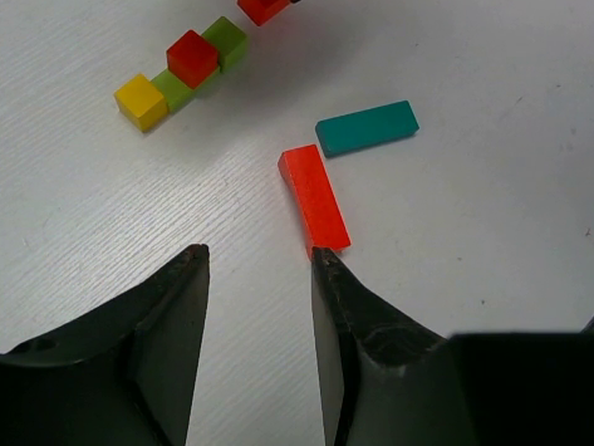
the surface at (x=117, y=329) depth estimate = 0.083 m
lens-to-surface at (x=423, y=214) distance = 0.375 m
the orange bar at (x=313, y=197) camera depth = 0.335 m
